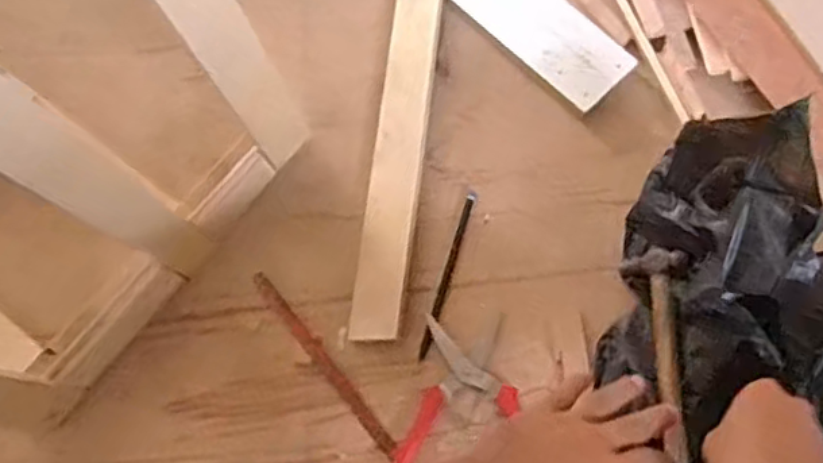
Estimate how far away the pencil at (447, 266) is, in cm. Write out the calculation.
Edges: (472, 190), (421, 361)
Real size parallel to the image plane ≈ 17.0 cm
Apparent size = √((472 - 421)² + (361 - 190)²) = 178 px
Focal length ≈ 790 px
Distance = focal length · real size / apparent size = 790 · 17.0 / 178 = 75.4 cm
